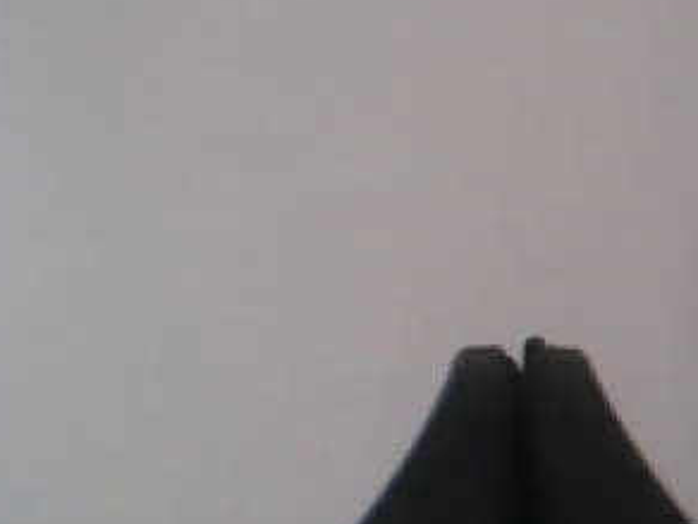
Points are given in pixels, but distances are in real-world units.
(1) Between the spot at pixel (696,489) and the spot at pixel (144,434), what's the distance?
Solution: 118 millimeters
(2) Estimate the true distance between the spot at pixel (438,132) and the spot at pixel (273,147).
Solution: 45 millimeters
(3) From the spot at pixel (409,8), how far is the spot at pixel (498,467)?
Solution: 288 millimeters
(4) Give me the depth of the spot at pixel (144,434).
Solution: 267 millimeters
(5) distance camera the spot at pixel (409,8)
Solution: 364 millimeters
